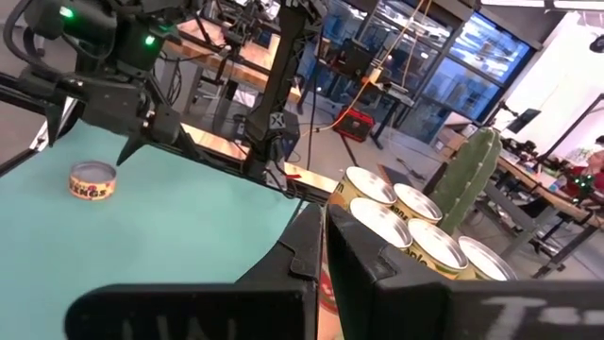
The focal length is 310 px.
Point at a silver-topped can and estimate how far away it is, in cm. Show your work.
Position in the image: (380, 220)
Edge pixels: (353, 200), (411, 242)
Apparent span = √((411 - 353)² + (242 - 200)²) = 72 px
Physical span ≈ 6.7 cm
Depth = focal length × physical span / apparent span = 310 × 6.7 / 72 = 28.8 cm
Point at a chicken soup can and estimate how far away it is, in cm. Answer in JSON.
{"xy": [413, 206], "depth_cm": 36.0}
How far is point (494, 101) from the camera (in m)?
4.821
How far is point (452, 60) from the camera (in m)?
4.614
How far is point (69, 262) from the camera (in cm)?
37.7
